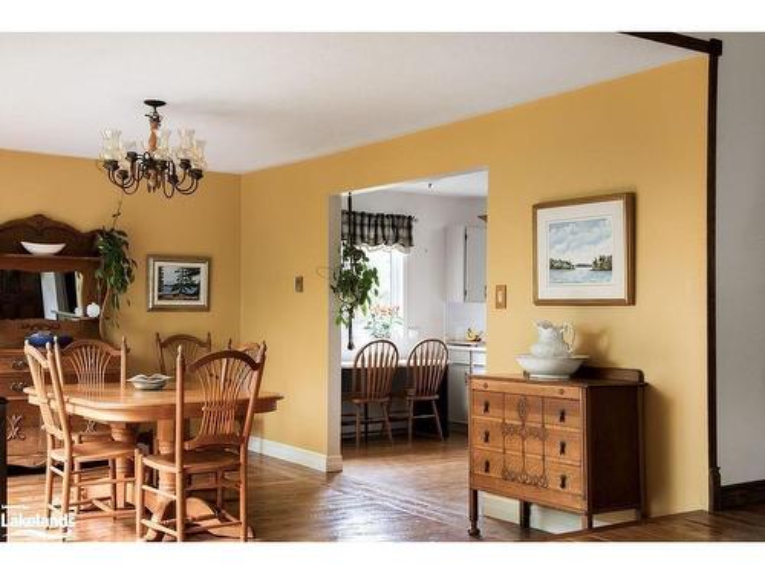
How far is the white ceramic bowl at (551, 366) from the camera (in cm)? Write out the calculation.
Edges: (516, 359), (586, 360)
Real span: about 34.1 cm
Span in pixels = sqrt((586 - 516)^2 + (360 - 359)^2) = 70 px
Focal length: about 980 px
Depth = focal length * real span / span in pixels = 980 * 34.1 / 70 = 477.4 cm
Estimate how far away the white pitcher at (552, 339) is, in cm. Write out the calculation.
Edges: (530, 347), (575, 347)
Real span: about 22.0 cm
Span in pixels = 575 - 530 = 45 px
Depth = focal length * real span / span in pixels = 980 * 22.0 / 45 = 479.1 cm
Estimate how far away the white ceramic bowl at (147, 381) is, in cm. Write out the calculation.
Edges: (127, 380), (171, 378)
Real span: about 25.0 cm
Span in pixels = sqrt((171 - 127)^2 + (380 - 378)^2) = 44 px
Depth = focal length * real span / span in pixels = 980 * 25.0 / 44 = 556.8 cm
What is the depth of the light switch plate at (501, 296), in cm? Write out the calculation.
Edges: (500, 284), (500, 309)
Real span: about 14.4 cm
Span in pixels = 309 - 284 = 25 px
Depth = focal length * real span / span in pixels = 980 * 14.4 / 25 = 564.5 cm
